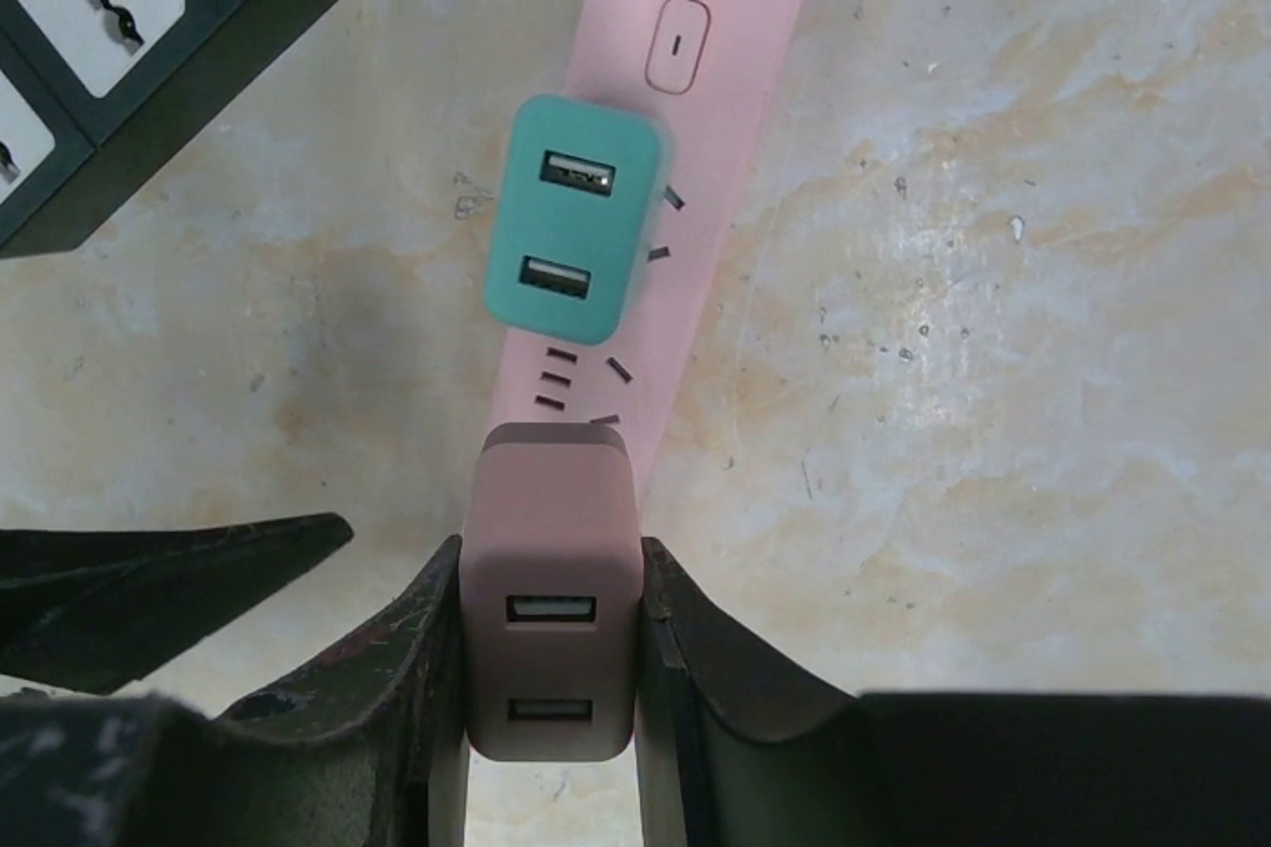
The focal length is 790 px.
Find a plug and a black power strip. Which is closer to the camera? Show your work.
Plug: pixel (586, 167), depth ≈ 13.2 cm
Black power strip: pixel (15, 155), depth ≈ 19.2 cm
Depths: 13.2 < 19.2
Closer: plug
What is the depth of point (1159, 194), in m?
0.18
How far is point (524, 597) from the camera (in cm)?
10.7
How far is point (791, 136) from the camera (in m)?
0.19
